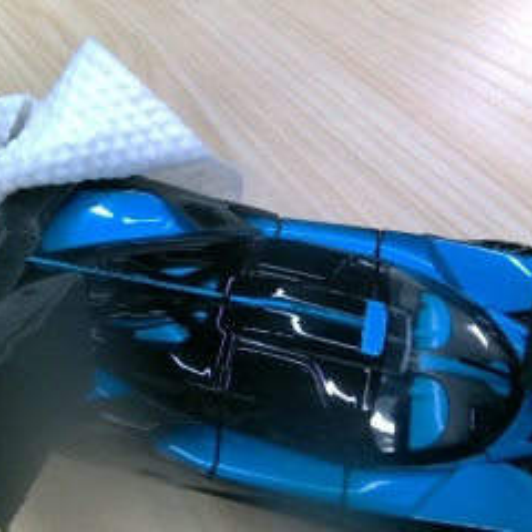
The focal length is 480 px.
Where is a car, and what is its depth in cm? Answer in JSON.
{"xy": [307, 344], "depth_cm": 8.9}
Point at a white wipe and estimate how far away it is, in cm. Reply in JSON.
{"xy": [98, 131], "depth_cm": 11.2}
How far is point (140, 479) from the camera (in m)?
0.109
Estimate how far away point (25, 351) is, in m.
0.060
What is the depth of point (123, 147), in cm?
11.3
